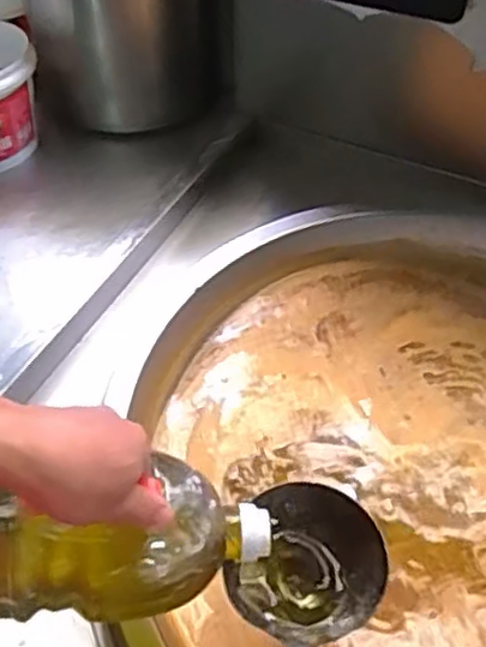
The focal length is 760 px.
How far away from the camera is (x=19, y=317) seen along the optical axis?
0.855 m

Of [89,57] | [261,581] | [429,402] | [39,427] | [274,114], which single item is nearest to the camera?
[39,427]

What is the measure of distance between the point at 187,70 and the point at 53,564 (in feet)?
2.434

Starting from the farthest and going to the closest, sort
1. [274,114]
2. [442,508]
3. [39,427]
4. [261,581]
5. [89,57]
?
[274,114]
[89,57]
[442,508]
[261,581]
[39,427]

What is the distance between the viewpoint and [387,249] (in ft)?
3.204

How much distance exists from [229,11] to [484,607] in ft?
2.437

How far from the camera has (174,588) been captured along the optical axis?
1.821 feet

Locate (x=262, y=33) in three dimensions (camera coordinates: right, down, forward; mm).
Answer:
(28, -404, 1021)

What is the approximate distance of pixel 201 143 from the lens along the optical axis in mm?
1076

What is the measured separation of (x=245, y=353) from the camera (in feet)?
2.865

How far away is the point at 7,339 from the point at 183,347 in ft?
0.641

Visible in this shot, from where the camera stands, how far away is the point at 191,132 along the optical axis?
110.0 centimetres

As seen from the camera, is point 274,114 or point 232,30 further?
point 274,114

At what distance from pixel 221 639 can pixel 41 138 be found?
2.410 ft

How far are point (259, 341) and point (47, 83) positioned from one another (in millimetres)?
530

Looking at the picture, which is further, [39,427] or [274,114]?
[274,114]

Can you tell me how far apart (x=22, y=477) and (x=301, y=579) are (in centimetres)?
29.2

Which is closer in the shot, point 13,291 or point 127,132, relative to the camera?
point 13,291

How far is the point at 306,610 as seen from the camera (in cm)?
63.9

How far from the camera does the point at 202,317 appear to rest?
86.7cm

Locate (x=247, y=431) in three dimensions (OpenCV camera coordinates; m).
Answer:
(0.002, 0.104, 0.805)

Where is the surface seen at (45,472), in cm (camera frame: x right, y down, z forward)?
(-11.3, 8.3, 44.2)

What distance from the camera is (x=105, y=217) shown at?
97.7cm
